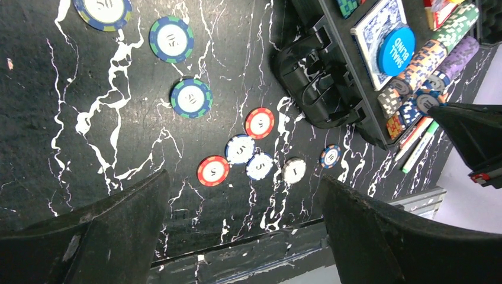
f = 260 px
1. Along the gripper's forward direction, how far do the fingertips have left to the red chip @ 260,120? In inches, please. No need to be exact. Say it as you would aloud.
five inches
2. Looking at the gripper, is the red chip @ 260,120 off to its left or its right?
right
